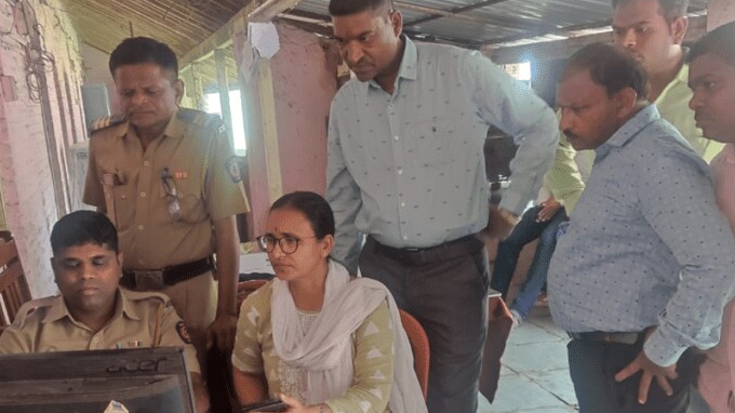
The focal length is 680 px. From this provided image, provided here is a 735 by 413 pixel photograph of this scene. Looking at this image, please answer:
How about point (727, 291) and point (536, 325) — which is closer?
point (727, 291)

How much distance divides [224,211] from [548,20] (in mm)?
5162

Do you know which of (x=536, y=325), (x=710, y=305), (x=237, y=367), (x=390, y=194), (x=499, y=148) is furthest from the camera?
(x=536, y=325)

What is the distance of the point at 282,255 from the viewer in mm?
1832

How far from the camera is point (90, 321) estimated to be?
6.29 feet

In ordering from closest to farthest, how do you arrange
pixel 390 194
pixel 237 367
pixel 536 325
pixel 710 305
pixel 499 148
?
pixel 710 305 < pixel 237 367 < pixel 390 194 < pixel 499 148 < pixel 536 325

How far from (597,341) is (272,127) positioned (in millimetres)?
5155

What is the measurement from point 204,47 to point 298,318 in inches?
341

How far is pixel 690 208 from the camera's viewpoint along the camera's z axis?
5.15ft

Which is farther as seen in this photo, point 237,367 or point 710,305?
point 237,367

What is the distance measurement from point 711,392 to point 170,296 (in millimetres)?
1744

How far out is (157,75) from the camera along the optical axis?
233 cm

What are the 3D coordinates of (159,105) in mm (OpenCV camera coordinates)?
(-732, -355, 2386)

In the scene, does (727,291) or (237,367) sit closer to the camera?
(727,291)

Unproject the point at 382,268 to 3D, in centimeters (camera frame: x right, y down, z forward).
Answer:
(5, 22, 236)

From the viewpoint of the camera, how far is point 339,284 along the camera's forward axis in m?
1.88

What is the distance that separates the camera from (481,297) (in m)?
2.27

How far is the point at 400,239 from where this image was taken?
7.49 ft

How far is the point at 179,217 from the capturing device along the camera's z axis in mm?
2451

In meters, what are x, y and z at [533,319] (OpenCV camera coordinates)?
(1.23, 0.84, 5.14)

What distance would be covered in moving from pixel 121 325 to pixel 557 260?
4.05ft

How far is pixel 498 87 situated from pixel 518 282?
92cm

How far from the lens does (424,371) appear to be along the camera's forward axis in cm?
188
